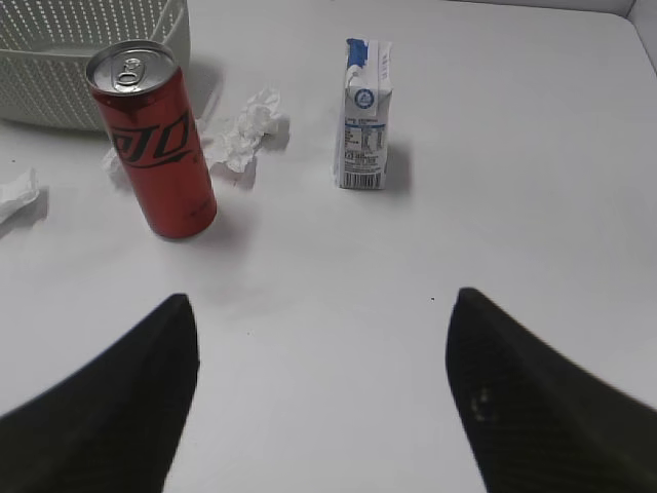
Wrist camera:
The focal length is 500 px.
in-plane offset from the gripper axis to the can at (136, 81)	10.7 cm left and 2.9 cm up
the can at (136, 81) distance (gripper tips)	23.5 cm
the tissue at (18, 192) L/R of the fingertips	left
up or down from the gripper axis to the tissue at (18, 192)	down
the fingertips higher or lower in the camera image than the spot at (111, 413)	higher
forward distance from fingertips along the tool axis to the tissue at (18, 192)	28.6 cm
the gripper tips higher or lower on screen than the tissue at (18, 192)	lower
